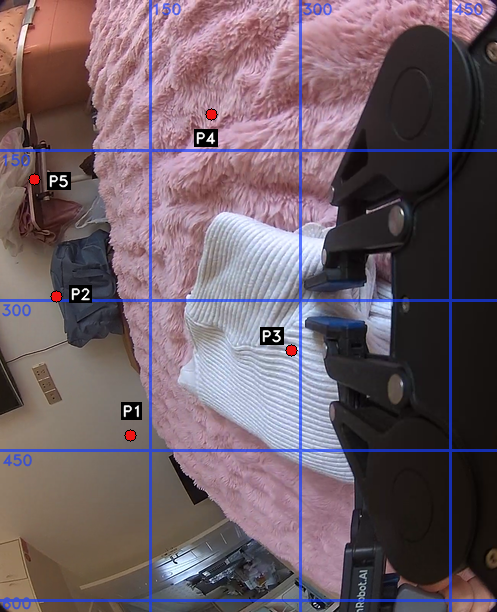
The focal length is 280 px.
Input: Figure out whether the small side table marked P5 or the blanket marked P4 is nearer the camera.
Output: blanket
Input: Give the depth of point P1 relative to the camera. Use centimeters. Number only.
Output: 167.6
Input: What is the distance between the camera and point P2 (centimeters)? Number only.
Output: 115.9
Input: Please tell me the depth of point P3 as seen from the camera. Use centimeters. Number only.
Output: 16.4
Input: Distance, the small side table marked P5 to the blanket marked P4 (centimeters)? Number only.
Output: 113.9
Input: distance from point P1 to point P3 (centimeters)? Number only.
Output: 191.7
